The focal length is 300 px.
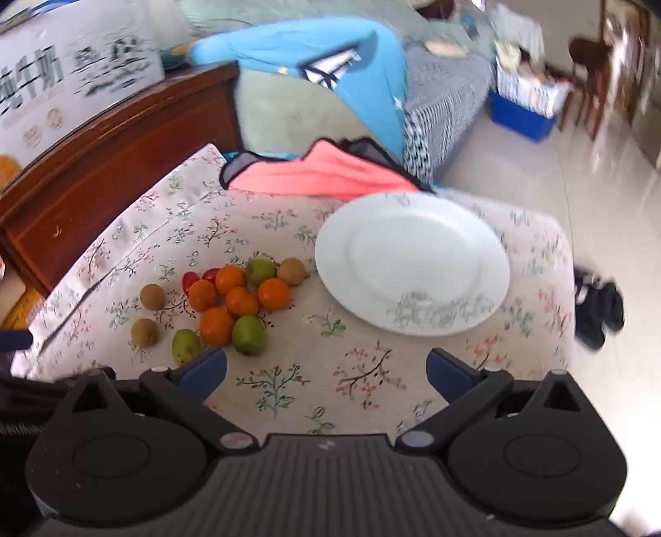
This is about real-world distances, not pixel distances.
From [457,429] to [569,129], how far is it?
2491 mm

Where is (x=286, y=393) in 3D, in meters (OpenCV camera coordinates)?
(-0.031, 0.090, 0.227)

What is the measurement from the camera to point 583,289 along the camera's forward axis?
0.543 m

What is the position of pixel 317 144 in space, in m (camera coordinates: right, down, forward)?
(-0.013, -0.195, 0.424)

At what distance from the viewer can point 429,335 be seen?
0.239m

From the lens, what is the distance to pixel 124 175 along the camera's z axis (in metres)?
0.360

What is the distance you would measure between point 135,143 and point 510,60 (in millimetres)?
1705

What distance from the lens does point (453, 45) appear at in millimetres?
1159

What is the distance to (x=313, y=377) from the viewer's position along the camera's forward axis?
23.4 centimetres

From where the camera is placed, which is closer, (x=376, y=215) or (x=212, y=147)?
(x=376, y=215)

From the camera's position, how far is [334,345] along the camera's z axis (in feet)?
0.826

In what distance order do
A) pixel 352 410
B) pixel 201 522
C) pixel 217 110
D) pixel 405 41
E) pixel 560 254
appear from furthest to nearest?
pixel 405 41 → pixel 217 110 → pixel 560 254 → pixel 352 410 → pixel 201 522

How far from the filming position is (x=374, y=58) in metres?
0.338

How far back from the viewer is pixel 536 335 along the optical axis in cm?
24.2

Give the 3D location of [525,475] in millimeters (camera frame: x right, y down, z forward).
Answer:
(37, 37, 39)

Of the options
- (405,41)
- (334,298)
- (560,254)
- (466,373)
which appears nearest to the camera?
(466,373)

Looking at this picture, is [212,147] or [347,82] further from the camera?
[212,147]

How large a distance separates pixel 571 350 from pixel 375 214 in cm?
26.8

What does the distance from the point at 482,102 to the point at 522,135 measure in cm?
35.5

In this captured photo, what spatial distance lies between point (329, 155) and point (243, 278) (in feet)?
0.737

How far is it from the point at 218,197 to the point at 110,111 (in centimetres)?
22.2

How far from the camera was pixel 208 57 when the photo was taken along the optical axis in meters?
0.450

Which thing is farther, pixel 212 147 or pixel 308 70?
pixel 212 147
